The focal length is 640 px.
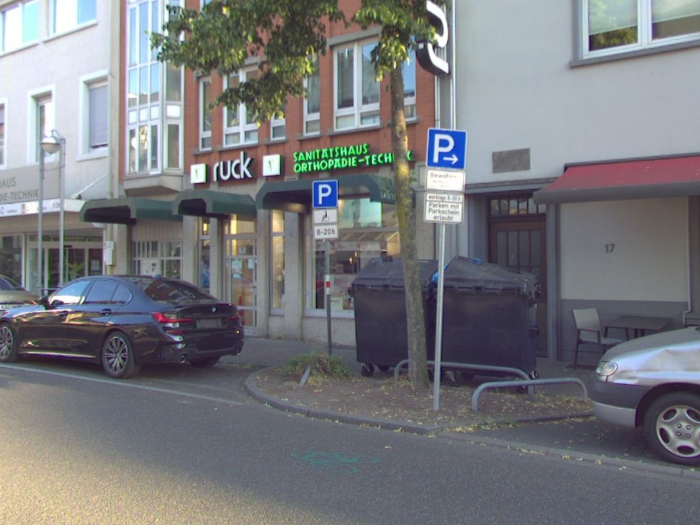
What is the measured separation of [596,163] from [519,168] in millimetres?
1217

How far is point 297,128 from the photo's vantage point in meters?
12.9

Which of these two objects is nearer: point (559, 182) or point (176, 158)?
point (559, 182)

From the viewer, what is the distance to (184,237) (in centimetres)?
1459

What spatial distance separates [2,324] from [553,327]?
9.03 m

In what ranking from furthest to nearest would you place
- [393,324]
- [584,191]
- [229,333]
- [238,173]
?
[238,173] → [229,333] → [393,324] → [584,191]

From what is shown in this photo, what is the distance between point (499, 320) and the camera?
6566 mm

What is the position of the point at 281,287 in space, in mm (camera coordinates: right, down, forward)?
(-1459, 520, 13761)

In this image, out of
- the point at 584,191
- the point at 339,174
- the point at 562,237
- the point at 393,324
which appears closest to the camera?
the point at 584,191

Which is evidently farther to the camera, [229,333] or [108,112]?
[108,112]

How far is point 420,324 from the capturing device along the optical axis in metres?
7.43

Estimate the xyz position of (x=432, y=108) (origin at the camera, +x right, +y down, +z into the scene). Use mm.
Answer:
(1456, -2648, 11267)

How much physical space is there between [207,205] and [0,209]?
7758mm

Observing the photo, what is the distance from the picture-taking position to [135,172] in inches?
592

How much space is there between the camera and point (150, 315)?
27.9ft

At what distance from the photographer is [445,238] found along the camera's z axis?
36.6 feet

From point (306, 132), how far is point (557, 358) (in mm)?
6416

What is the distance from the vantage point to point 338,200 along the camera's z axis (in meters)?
10.00

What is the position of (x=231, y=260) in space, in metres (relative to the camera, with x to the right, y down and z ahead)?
(-2.58, -0.04, 13.93)

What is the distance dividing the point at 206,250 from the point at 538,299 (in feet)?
30.5

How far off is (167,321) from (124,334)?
0.82m

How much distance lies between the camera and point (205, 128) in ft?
48.6
